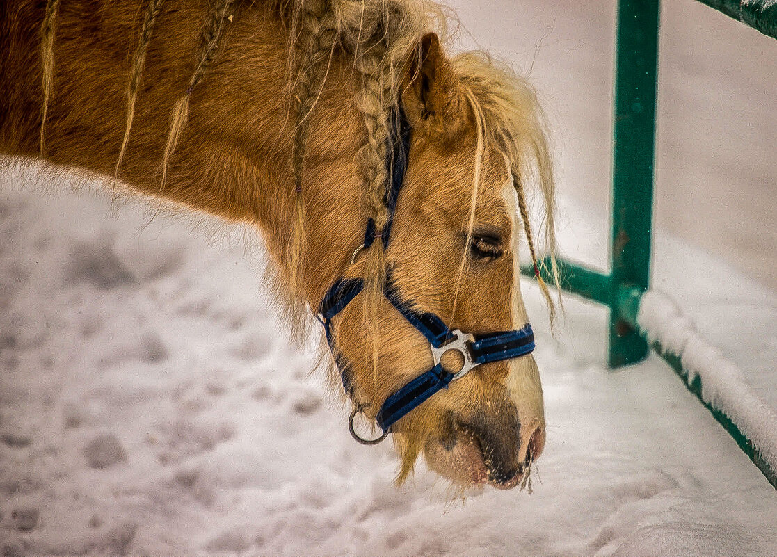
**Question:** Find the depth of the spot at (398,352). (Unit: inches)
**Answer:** 33 in.

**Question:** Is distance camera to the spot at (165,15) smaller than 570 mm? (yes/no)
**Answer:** No.

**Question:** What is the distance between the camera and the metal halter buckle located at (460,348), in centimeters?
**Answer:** 84 cm.

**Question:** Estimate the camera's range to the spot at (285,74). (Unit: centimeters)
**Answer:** 79 cm.

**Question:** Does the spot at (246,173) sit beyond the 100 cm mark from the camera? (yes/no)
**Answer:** No.

